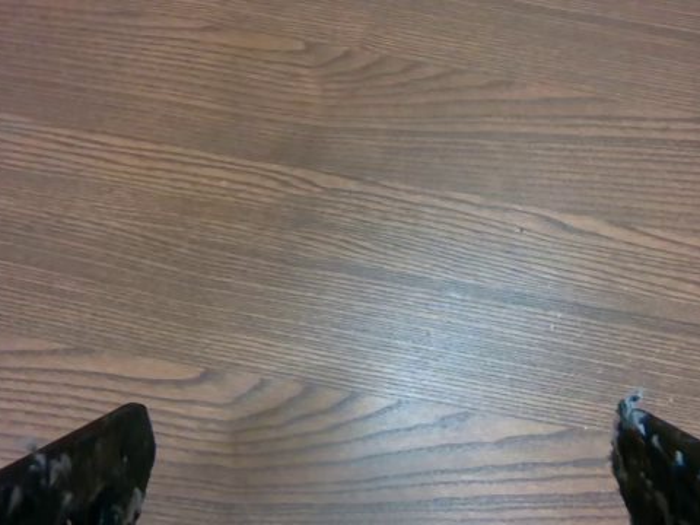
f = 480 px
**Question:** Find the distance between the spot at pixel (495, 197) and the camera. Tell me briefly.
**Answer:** Depth: 0.368 meters.

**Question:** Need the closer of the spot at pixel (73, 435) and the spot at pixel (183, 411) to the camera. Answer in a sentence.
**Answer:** The spot at pixel (73, 435) is nearer.

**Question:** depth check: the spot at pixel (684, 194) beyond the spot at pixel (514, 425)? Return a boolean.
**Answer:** True

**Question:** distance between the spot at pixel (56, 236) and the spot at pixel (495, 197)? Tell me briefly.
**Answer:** Somewhere around 0.328 meters.

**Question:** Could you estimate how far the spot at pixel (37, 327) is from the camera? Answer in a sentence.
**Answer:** The spot at pixel (37, 327) sits about 0.337 meters away.

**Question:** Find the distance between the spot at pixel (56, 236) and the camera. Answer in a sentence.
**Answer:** The spot at pixel (56, 236) sits about 0.357 meters away.

